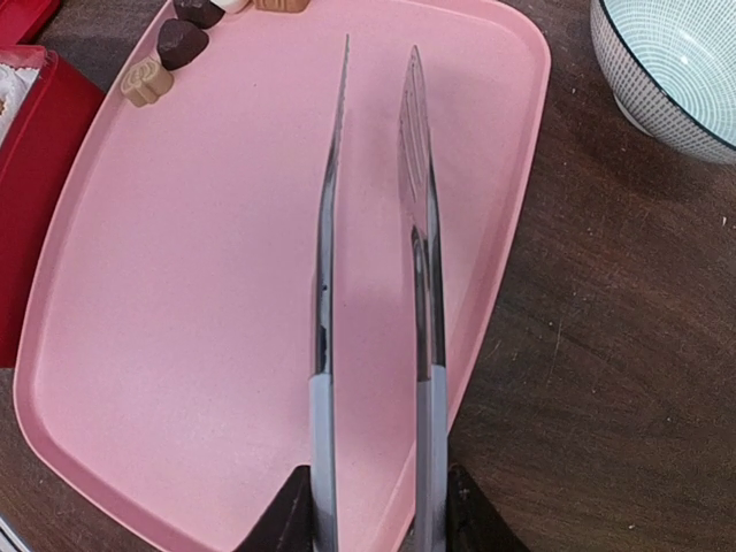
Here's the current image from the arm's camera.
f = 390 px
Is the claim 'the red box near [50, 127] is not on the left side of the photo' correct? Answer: No.
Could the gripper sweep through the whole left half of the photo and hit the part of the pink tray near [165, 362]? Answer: Yes.
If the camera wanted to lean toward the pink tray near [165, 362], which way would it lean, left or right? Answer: Left.
